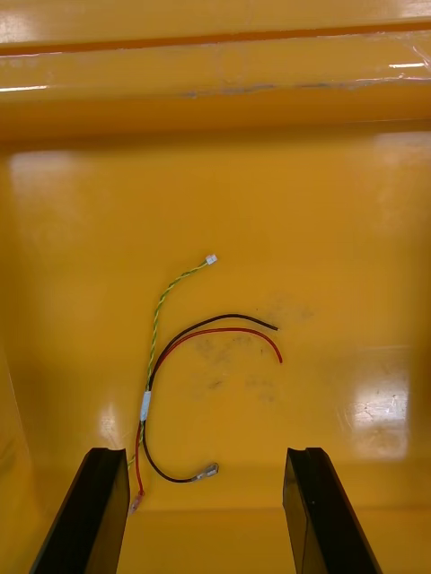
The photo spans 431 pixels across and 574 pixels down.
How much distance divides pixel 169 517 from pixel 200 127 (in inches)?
10.65

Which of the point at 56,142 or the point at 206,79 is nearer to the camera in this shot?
the point at 206,79

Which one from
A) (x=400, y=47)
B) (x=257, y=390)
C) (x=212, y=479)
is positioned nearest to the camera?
(x=400, y=47)

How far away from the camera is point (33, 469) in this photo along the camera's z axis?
0.26 meters

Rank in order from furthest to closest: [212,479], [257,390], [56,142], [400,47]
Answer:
[212,479] > [257,390] > [56,142] > [400,47]

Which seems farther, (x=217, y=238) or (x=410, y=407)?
(x=410, y=407)

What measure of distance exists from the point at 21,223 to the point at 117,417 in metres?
0.14

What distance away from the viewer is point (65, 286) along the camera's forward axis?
21.6 cm

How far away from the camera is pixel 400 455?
249mm

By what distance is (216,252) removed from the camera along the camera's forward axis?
20.9 centimetres

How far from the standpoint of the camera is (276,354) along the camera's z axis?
0.23m

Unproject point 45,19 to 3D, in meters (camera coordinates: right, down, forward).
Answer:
(-0.056, -0.093, 0.121)

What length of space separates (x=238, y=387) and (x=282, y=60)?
18.4cm

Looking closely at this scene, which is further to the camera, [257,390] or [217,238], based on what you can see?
[257,390]

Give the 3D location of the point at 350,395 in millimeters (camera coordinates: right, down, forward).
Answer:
(95, 73, 236)

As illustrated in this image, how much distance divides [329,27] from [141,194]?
0.388ft

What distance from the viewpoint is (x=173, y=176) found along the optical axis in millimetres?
197

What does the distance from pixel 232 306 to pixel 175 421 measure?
0.304 ft

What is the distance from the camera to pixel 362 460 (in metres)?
0.25

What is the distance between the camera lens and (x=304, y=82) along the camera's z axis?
12.6cm

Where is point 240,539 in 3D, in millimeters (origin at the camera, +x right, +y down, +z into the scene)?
(23, 180, 249)

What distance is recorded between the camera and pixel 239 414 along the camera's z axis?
0.24 metres

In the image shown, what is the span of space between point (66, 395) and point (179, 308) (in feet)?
0.33
